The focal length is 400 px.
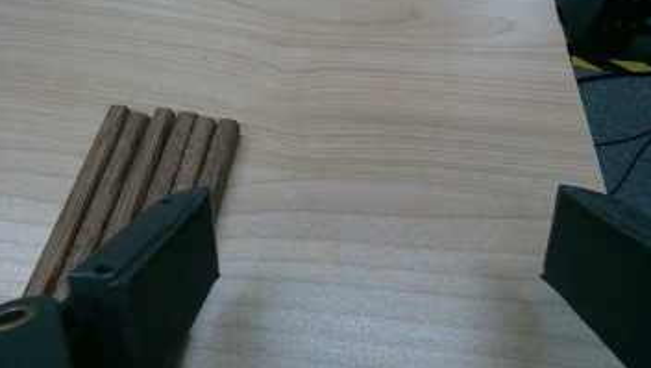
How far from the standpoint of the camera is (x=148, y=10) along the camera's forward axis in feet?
0.604

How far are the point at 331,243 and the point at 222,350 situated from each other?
0.132ft

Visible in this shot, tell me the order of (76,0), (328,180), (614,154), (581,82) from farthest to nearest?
1. (581,82)
2. (614,154)
3. (76,0)
4. (328,180)

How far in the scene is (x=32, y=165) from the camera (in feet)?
0.451

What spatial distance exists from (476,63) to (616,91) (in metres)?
1.073

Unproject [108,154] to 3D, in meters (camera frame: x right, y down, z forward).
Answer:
(-0.070, -0.010, 0.132)

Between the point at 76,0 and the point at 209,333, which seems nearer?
the point at 209,333

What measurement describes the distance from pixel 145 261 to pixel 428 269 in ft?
0.249

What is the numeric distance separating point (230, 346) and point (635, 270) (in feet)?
0.294

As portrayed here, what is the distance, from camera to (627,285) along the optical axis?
0.217ft

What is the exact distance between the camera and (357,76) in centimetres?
15.6

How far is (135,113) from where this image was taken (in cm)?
14.0

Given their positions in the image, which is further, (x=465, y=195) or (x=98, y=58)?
(x=98, y=58)

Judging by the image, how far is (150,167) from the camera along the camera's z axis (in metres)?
0.129

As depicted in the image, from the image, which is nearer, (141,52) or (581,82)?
(141,52)

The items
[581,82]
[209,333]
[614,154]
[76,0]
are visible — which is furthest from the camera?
[581,82]

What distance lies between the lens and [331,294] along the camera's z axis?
11.0 cm

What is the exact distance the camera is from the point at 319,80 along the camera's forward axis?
0.511ft

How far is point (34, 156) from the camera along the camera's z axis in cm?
14.0

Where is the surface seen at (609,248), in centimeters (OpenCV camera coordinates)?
(5.2, 1.2, 7.0)

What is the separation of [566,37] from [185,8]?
3.889ft

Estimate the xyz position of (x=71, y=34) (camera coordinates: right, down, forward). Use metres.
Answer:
(-0.109, -0.064, 0.176)

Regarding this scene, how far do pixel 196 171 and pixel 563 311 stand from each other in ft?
0.367
